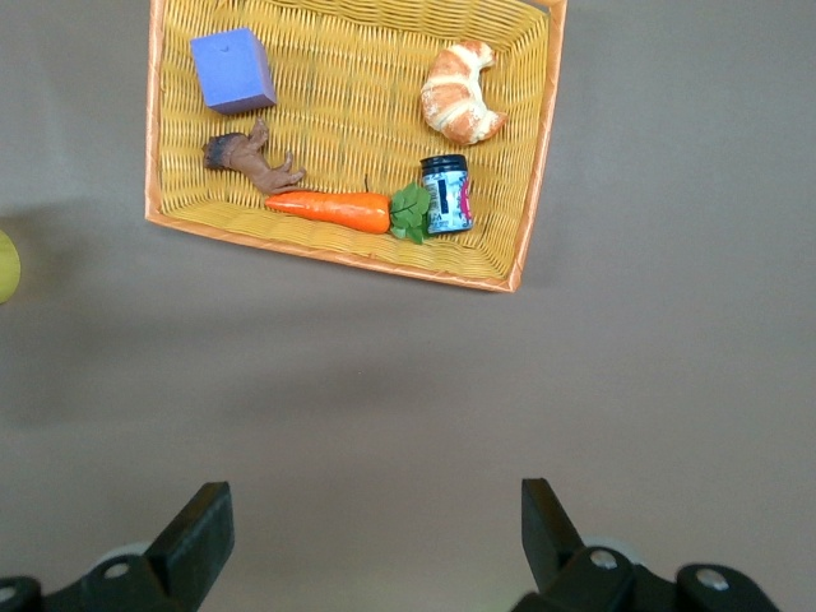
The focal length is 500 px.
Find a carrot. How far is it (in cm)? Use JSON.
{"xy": [364, 211], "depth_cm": 52.1}
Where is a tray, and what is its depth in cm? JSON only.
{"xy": [349, 60], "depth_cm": 52.6}
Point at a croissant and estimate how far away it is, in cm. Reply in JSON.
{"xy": [454, 109], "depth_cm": 48.7}
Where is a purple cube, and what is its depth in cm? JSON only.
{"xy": [231, 58], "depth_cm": 47.1}
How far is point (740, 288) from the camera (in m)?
0.543
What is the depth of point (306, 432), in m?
0.581
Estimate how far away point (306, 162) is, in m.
0.544
